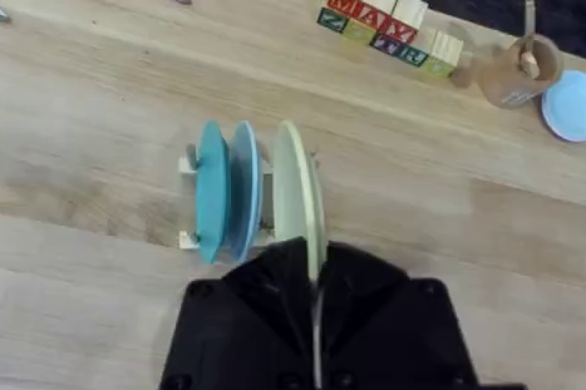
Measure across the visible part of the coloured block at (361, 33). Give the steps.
Real span ≈ 3.1 cm
Edge pixels: (345, 26), (372, 39)
Apparent span = sqrt((372 - 345)^2 + (39 - 26)^2) = 30 px
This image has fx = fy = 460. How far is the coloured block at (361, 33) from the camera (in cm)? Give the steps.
Depth = focal length * real span / apparent span = 460 * 3.1 / 30 = 47.5 cm
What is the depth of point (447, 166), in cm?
48.5
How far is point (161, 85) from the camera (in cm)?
43.5
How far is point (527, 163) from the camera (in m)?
0.506
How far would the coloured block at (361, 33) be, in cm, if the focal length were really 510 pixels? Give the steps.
Depth = focal length * real span / apparent span = 510 * 3.1 / 30 = 52.7 cm
